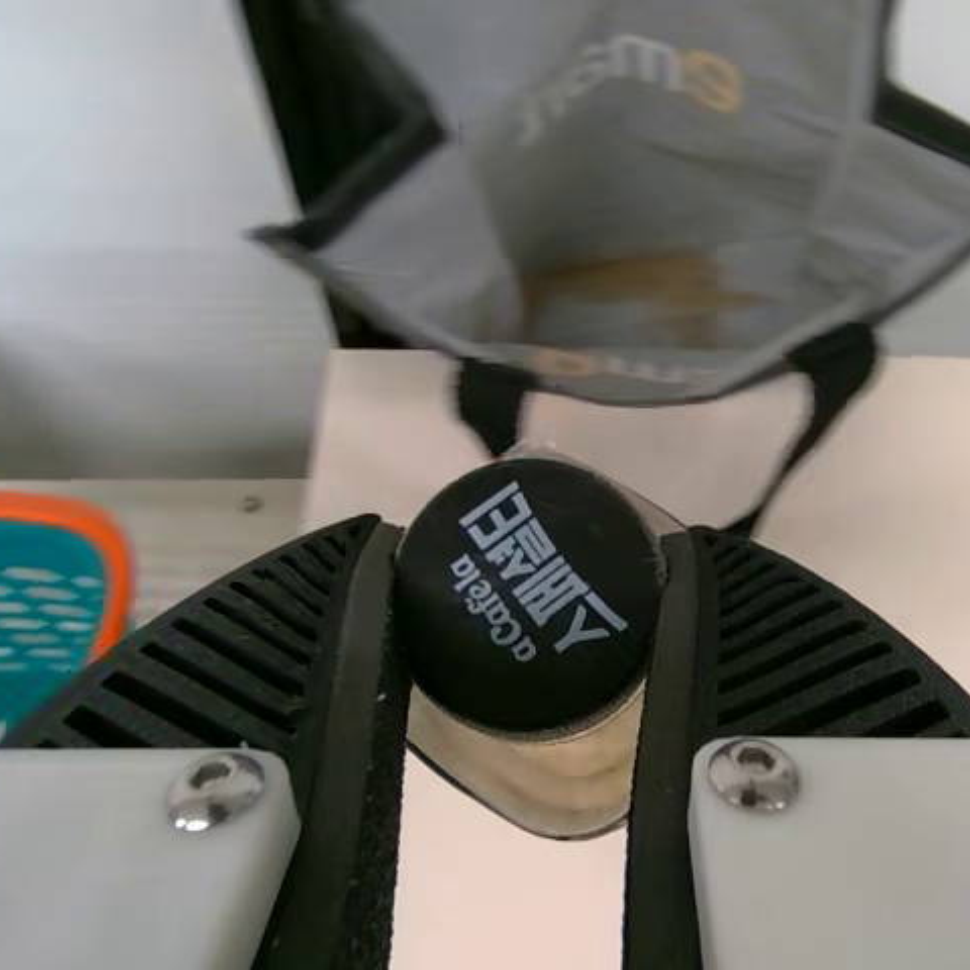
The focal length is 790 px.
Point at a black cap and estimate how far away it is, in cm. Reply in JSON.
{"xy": [532, 566], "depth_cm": 10.9}
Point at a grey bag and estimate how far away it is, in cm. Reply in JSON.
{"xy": [631, 201], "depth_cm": 56.0}
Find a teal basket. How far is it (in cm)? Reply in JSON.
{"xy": [33, 564], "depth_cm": 37.0}
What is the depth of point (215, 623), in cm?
9.6
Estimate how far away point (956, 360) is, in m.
0.490
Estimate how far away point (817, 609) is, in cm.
10.1
